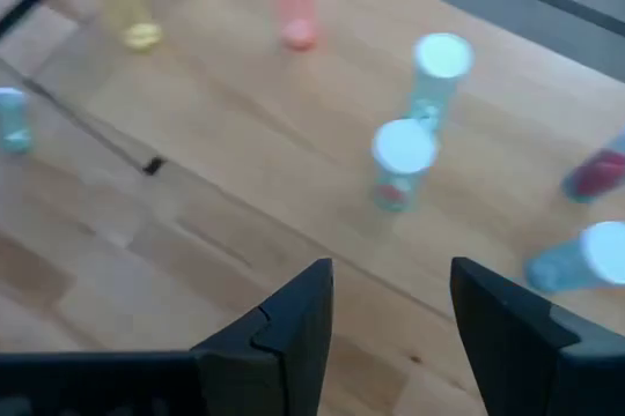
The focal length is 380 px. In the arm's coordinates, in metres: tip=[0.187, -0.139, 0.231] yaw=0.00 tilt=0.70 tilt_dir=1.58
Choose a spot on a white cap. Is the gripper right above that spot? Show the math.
White cap: at (405, 148)
Spot straight below the gripper: (377, 317)
Gap right in the picture ≈ 0.007 m
Gap up in the picture ≈ 0.060 m
Picture right, in the arm's axes = (cos(yaw), sin(yaw)) = (cos(0.00), sin(0.00)) = (1.000, 0.000)
Picture up, in the arm's axes = (-sin(yaw), cos(yaw)) = (0.000, 1.000)
Move = gap right * picture right + gap up * picture up = 0.007 * (1.000, 0.000) + 0.060 * (0.000, 1.000) = (0.007, 0.060) m
Target = tip + move = (0.187, -0.139) + (0.007, 0.060) = (0.194, -0.079) m
Distance to move = sqrt(0.007^2 + 0.060^2) = 0.060 m
Lined up (within 0.02 m)? 0.060 >= 0.02, so no
